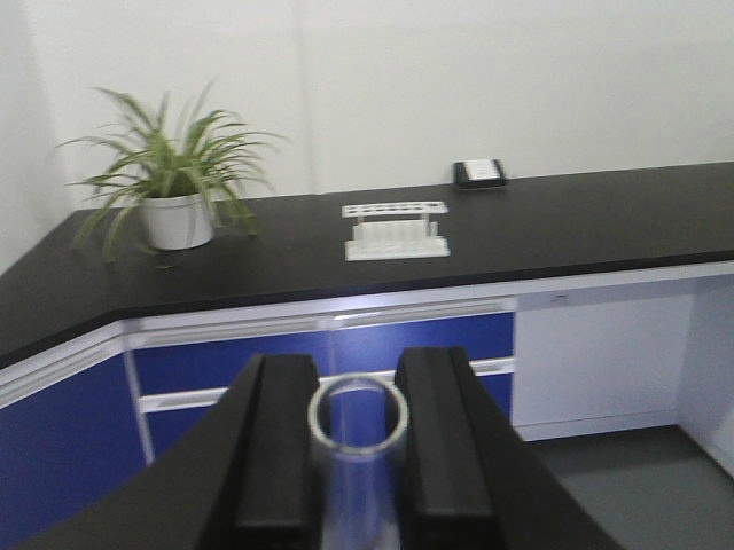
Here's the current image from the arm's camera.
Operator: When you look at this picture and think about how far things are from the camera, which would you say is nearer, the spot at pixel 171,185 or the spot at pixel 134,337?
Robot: The spot at pixel 134,337.
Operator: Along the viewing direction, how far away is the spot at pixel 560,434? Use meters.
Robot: 1.8 m.
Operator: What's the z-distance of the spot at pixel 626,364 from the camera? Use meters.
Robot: 1.7 m.
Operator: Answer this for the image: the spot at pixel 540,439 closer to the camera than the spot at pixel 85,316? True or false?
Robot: False.
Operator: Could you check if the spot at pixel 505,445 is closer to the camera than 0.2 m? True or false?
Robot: True.
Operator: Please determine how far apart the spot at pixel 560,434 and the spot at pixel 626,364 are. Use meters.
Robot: 0.3 m.
